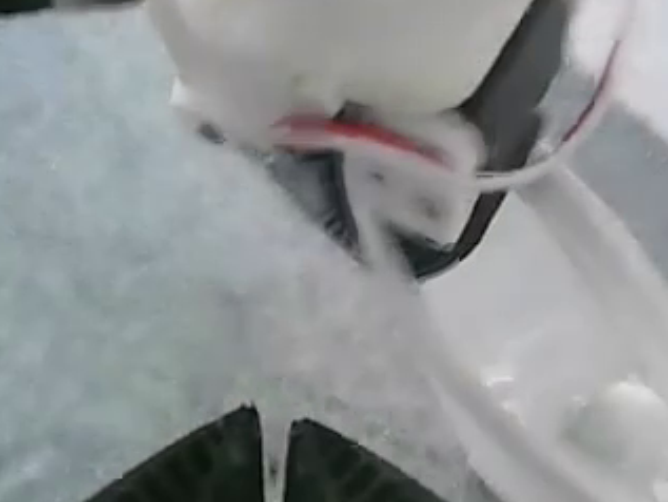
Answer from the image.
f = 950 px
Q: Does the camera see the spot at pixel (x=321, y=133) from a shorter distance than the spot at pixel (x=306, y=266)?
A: yes
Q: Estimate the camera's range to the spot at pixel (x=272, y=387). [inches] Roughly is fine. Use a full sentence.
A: From the lens, the spot at pixel (x=272, y=387) is about 15 in away.
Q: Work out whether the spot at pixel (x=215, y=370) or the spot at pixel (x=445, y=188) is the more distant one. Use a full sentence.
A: When the spot at pixel (x=215, y=370) and the spot at pixel (x=445, y=188) are compared by camera distance, the farther is the spot at pixel (x=215, y=370).
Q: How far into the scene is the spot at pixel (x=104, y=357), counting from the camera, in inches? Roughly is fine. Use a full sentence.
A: The spot at pixel (x=104, y=357) appears at a camera distance of 15 in.
